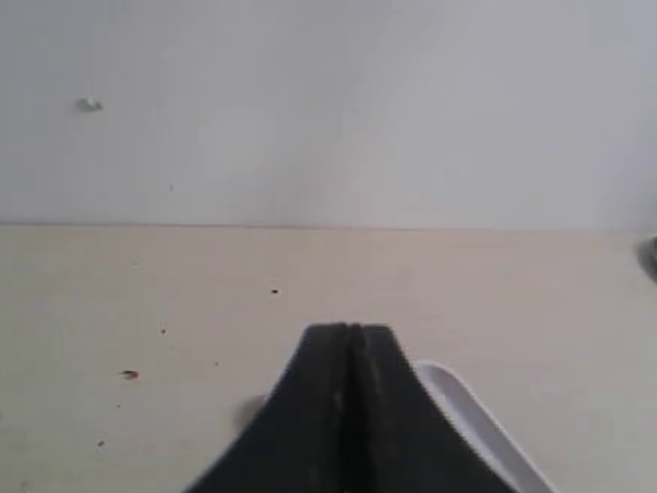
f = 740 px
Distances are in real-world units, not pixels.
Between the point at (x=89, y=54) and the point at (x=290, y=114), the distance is 19.4 centimetres.
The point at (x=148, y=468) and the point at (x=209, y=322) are 15.8 centimetres apart.
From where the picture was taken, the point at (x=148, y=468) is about 50.2 centimetres away.
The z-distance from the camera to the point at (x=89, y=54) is 60.7 centimetres.
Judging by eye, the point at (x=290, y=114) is 71.1 centimetres from the camera.
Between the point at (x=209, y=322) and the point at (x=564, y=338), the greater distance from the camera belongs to the point at (x=564, y=338).
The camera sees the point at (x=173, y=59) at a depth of 63.4 centimetres.
